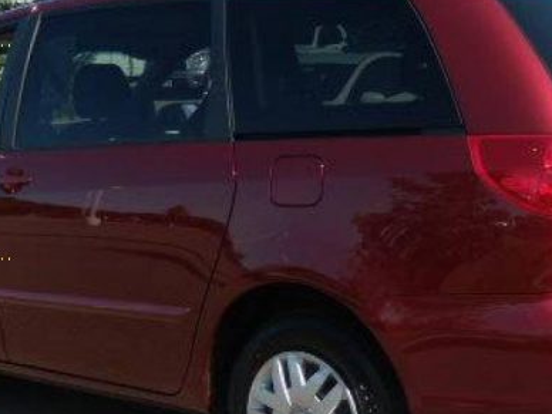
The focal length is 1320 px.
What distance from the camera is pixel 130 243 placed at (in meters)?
5.01

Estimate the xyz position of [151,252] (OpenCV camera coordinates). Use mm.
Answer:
(-465, 170, 4934)

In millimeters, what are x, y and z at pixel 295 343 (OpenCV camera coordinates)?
(67, 476, 4602)

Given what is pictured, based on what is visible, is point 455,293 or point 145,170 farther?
point 145,170

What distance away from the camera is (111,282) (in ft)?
16.7

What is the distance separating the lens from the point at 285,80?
4.71 metres

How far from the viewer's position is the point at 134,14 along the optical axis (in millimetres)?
5287

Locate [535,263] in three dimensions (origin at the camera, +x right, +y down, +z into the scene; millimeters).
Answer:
(799, 175, 4060)

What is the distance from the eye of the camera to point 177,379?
498 centimetres

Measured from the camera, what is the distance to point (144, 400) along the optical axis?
5.15 m

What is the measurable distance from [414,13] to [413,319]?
104cm

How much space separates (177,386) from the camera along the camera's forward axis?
4993 mm

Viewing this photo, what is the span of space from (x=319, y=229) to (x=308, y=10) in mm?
841

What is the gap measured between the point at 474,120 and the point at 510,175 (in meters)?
0.23

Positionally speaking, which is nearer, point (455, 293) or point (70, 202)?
point (455, 293)

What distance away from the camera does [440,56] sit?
14.2ft

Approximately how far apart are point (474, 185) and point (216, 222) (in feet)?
3.34

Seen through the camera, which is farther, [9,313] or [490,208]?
[9,313]

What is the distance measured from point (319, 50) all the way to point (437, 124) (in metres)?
0.60

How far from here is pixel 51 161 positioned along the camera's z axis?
17.5 ft

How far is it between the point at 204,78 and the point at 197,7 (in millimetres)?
315
